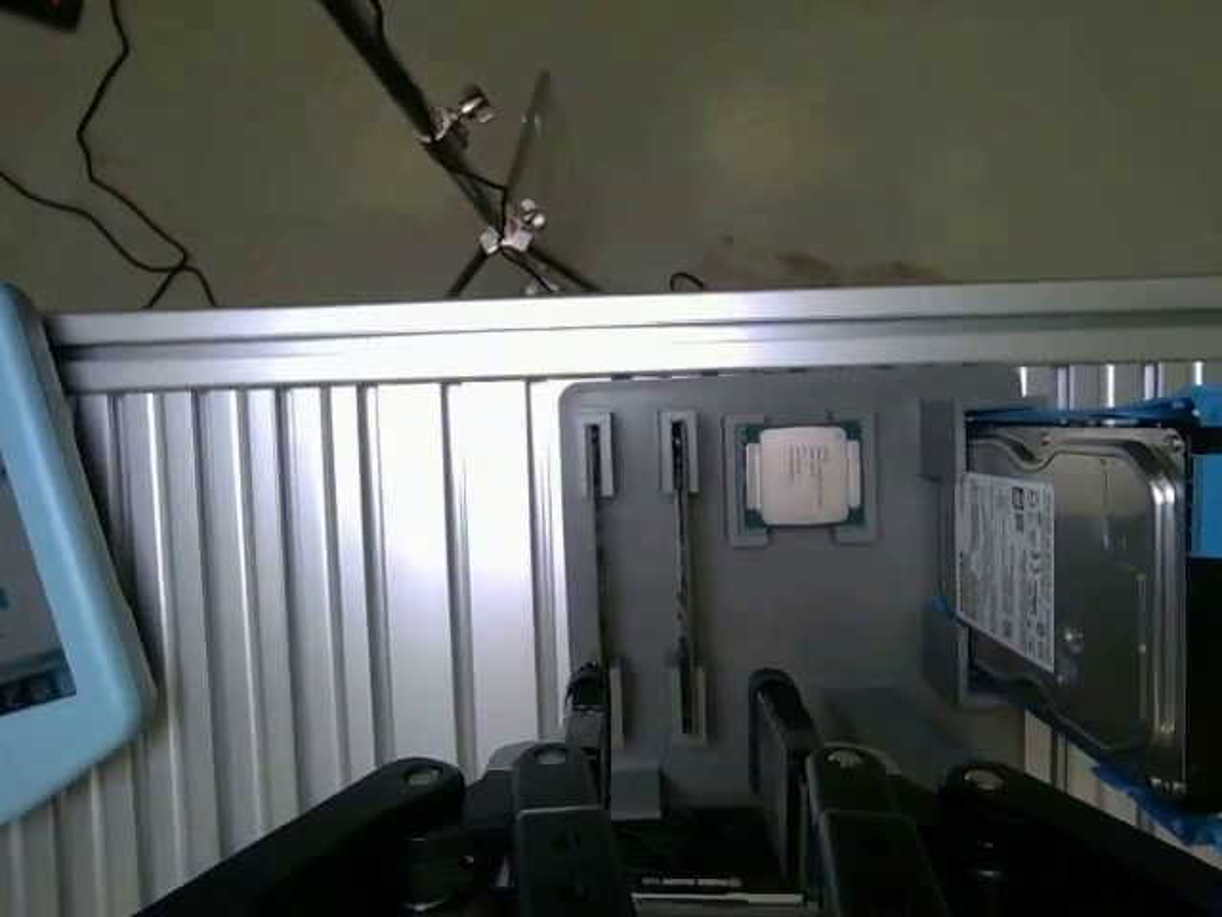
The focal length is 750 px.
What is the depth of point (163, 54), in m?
1.233
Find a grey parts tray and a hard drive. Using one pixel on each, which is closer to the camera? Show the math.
Grey parts tray: at (825, 602), depth: about 33.6 cm
Hard drive: at (1089, 568), depth: about 22.0 cm
Compare the depths: 22.0 < 33.6
Closer to the camera: hard drive
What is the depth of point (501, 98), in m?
1.217
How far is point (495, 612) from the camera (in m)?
0.353
